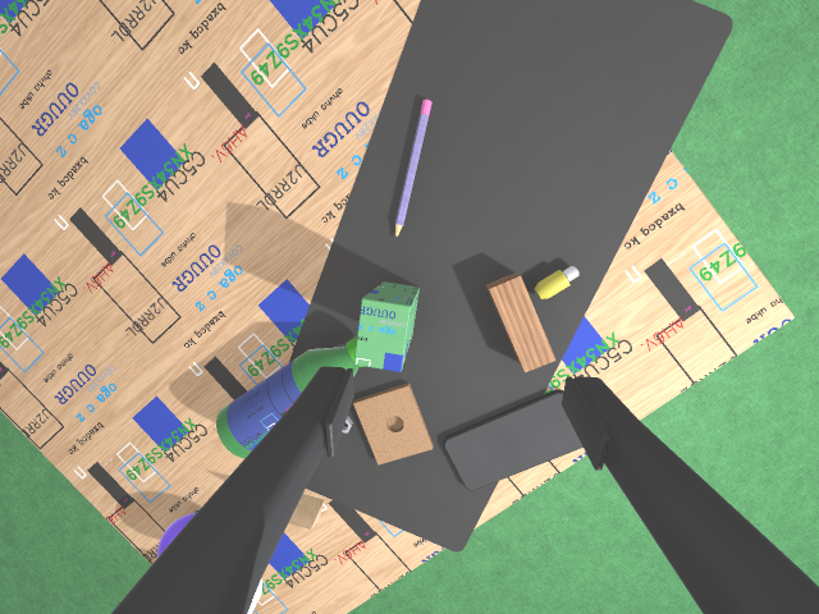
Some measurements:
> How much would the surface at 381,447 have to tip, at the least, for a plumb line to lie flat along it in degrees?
roughly 90 deg
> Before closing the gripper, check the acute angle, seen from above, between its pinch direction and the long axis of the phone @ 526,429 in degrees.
roughly 28 deg
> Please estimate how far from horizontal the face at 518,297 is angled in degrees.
roughly 0 deg
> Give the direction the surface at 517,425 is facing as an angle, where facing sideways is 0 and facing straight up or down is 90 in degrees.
roughly 90 deg
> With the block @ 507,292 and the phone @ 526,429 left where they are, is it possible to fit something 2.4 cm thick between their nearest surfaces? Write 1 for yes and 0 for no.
1
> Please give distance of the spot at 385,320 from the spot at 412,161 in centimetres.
roughly 17.6 cm
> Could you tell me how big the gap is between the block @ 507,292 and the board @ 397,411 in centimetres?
roughly 11.9 cm
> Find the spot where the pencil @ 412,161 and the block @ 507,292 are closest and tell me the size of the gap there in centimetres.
roughly 10.5 cm
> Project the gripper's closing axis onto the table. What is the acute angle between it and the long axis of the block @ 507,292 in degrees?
roughly 64 deg
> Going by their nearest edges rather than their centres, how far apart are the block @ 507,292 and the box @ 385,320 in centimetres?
roughly 6.9 cm
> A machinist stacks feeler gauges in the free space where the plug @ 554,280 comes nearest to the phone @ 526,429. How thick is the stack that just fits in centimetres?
roughly 10.2 cm
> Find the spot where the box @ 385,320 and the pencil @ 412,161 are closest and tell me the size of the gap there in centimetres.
roughly 4.6 cm
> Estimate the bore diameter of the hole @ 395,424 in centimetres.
roughly 2.0 cm
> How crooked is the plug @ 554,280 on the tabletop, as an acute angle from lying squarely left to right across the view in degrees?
roughly 34 deg
